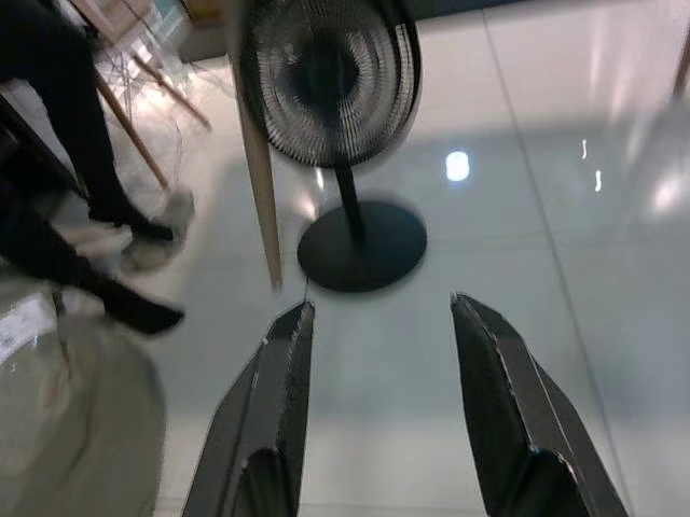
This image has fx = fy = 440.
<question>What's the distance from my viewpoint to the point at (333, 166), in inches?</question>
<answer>29.5 in</answer>
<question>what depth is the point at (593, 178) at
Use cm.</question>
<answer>104.8 cm</answer>
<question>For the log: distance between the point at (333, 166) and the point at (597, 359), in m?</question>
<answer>0.581 m</answer>
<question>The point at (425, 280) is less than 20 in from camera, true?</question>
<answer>no</answer>
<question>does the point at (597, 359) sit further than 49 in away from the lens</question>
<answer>no</answer>
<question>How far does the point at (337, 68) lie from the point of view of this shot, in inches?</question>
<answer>27.8 in</answer>
